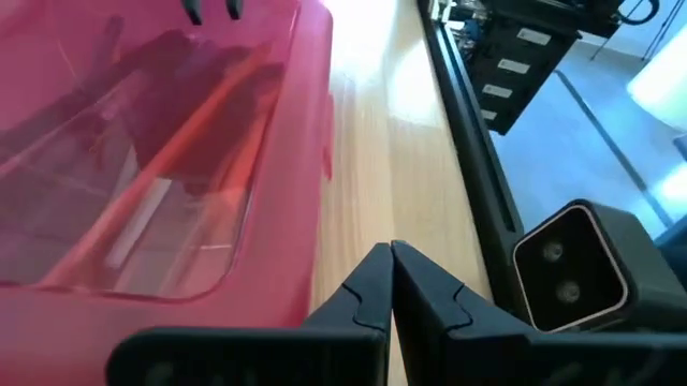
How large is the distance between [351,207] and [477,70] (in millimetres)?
424

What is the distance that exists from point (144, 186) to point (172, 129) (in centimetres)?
4.1

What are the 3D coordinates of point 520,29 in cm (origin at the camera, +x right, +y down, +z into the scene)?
(23.4, -22.6, 46.5)

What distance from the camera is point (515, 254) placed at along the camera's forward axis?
0.165 m

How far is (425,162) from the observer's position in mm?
222

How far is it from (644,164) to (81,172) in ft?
8.459

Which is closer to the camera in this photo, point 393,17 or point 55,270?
point 55,270

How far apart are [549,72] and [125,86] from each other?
537 mm

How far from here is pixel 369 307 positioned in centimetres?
6.5

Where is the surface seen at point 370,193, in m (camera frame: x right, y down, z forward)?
(0.013, -0.002, 0.193)

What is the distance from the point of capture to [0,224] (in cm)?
13.5

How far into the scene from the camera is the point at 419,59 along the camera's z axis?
1.030 feet

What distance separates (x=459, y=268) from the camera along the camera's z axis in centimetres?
17.5

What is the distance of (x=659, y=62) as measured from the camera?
7.990ft

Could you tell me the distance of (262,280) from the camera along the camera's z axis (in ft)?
0.317

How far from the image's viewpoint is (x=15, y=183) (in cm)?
14.6

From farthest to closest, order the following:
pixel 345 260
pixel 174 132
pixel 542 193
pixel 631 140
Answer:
pixel 631 140
pixel 542 193
pixel 174 132
pixel 345 260

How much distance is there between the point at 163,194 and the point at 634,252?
0.635 feet

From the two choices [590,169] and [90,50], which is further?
[590,169]

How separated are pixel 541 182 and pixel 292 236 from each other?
178.0 centimetres

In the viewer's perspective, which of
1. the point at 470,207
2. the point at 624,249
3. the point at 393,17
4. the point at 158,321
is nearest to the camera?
the point at 158,321

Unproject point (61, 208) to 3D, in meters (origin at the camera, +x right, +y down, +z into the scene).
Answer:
(-0.120, 0.005, 0.145)

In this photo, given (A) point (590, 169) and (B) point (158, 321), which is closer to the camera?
(B) point (158, 321)
